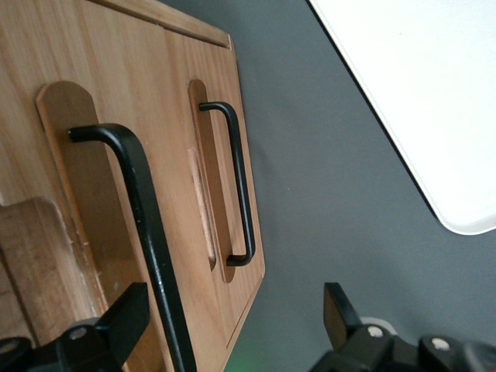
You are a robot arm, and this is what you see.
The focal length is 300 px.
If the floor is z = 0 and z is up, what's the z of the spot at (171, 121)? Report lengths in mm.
183 millimetres.
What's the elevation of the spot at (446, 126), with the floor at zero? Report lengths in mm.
0 millimetres.
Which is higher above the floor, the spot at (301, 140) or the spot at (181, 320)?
The spot at (181, 320).
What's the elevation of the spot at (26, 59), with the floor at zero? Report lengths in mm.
288 millimetres.
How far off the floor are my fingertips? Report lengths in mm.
269 millimetres.
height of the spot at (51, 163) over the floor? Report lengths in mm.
293 millimetres.
